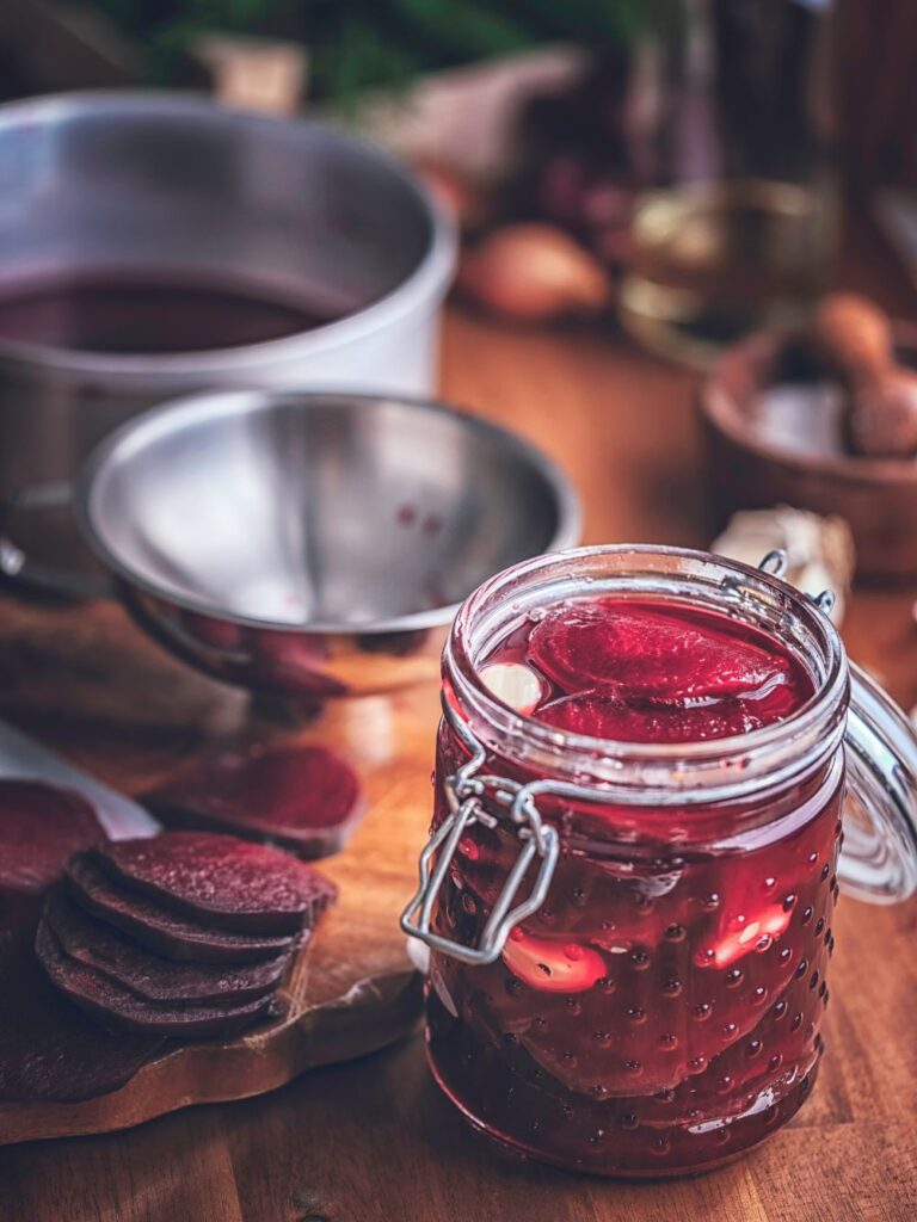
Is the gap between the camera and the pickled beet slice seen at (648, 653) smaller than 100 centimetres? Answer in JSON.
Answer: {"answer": true}
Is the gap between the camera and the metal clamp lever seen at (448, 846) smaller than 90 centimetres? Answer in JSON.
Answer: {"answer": true}
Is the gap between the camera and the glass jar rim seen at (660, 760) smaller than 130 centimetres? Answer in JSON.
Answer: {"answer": true}
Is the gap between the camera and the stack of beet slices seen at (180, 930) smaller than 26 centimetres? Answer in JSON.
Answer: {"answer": false}
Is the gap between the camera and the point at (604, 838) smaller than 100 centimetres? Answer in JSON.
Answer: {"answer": true}
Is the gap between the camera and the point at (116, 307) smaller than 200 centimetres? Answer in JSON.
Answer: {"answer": true}
